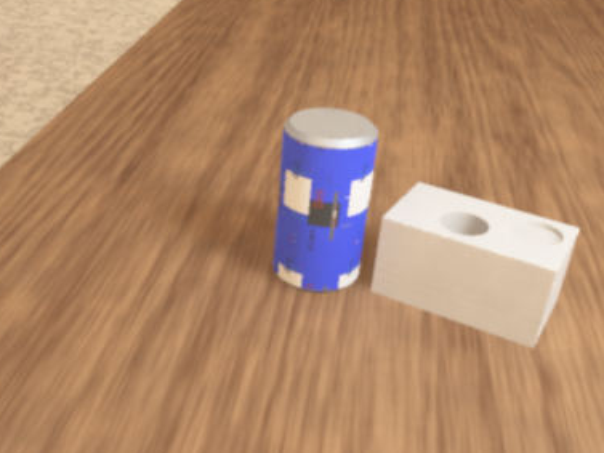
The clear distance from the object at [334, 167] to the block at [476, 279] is 1.4 cm.
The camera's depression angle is 29 deg.
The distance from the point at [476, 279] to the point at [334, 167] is 12.6 cm.
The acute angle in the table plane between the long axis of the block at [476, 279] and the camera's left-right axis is 28 deg.
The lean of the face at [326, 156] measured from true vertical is 1 deg.
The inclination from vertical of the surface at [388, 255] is 0 deg.
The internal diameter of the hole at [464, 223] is 3.6 cm.
